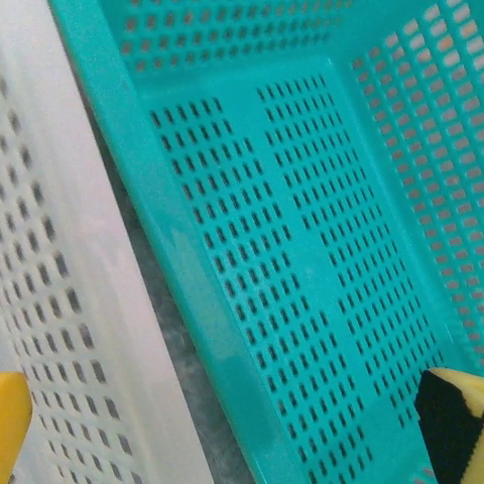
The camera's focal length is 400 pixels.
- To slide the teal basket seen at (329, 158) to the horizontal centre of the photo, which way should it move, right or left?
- left
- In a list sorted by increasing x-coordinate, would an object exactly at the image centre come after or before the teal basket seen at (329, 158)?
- before
